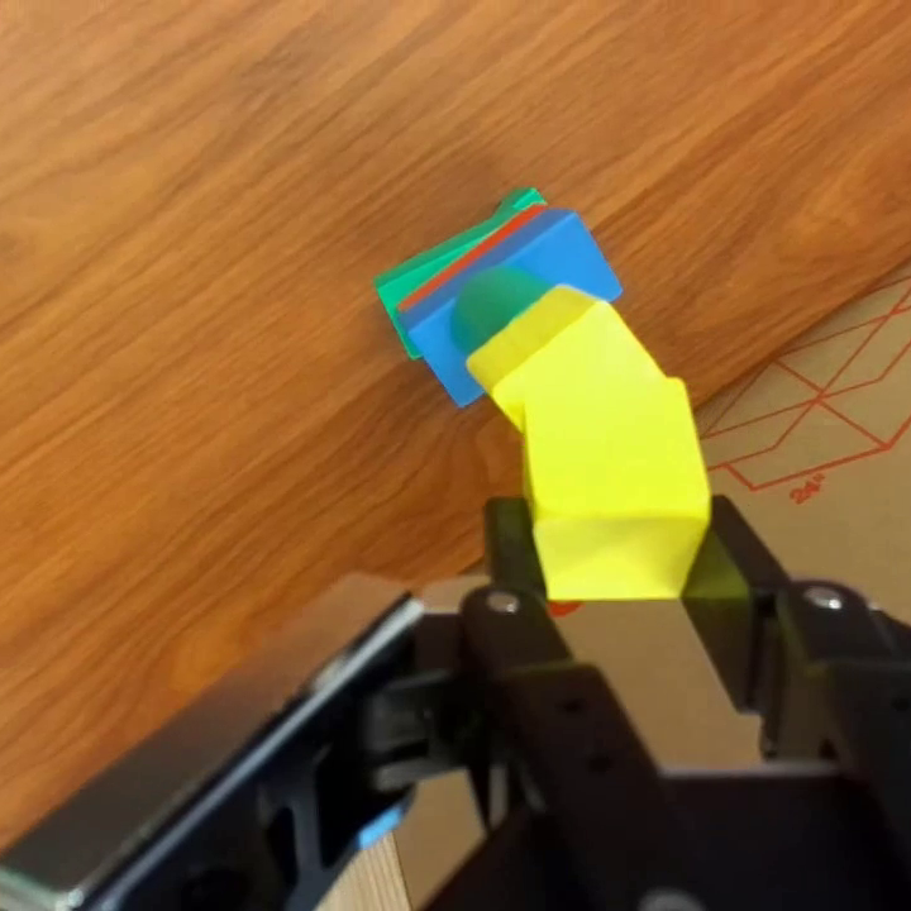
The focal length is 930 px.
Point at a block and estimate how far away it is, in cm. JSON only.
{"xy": [619, 491], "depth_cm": 16.4}
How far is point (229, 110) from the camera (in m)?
0.352
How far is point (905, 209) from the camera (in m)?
0.402
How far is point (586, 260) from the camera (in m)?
0.269
